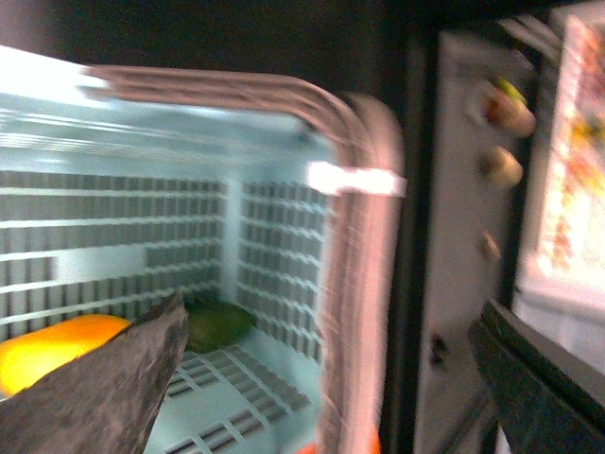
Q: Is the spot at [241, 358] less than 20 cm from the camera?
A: Nope.
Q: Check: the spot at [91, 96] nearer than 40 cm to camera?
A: Yep.
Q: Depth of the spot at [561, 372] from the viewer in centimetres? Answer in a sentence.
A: The spot at [561, 372] has a depth from the camera of 7.0 cm.
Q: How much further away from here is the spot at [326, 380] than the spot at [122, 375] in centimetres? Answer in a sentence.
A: Depth-wise, the spot at [326, 380] exceeds the spot at [122, 375] by 9.2 cm.
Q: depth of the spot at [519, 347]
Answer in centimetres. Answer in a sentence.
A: In camera coordinates, the spot at [519, 347] has a depth of 8.2 cm.
